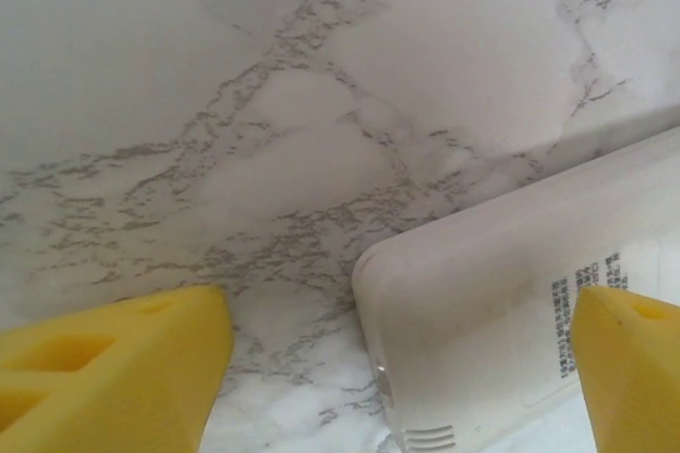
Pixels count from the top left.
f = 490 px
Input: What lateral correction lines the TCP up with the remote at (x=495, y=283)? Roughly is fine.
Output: 0.02 m to the right.
